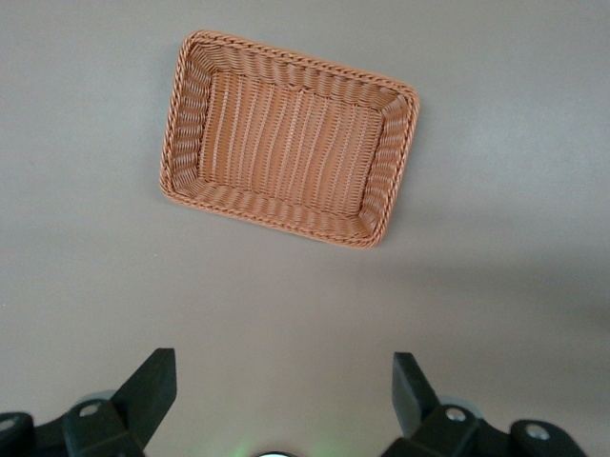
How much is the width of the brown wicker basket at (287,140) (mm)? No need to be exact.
~340 mm.

